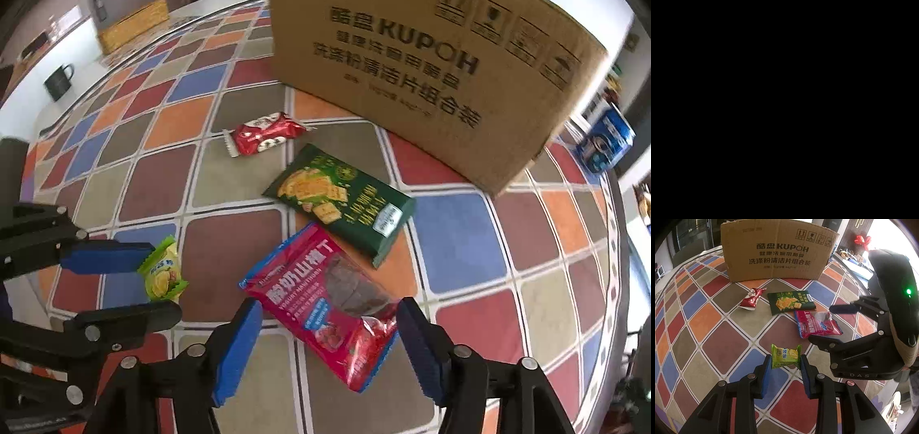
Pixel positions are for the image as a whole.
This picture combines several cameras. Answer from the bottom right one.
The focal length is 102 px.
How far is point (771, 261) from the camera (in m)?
0.17
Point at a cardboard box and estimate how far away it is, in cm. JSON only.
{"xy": [777, 250], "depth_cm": 14.8}
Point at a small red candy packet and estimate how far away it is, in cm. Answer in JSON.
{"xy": [751, 299], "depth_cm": 16.0}
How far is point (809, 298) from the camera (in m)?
0.19
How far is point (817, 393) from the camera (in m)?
0.06
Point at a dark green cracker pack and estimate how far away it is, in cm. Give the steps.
Position in the image: (791, 302)
Endpoints: (769, 304), (812, 298)
Apparent size = √((812 - 769)² + (304 - 298)²) = 43 px
True size ≈ 8.3 cm
Distance = focal length × true size / apparent size = 102 × 8.3 / 43 = 19.7 cm
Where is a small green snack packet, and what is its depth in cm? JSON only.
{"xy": [786, 357], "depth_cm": 11.4}
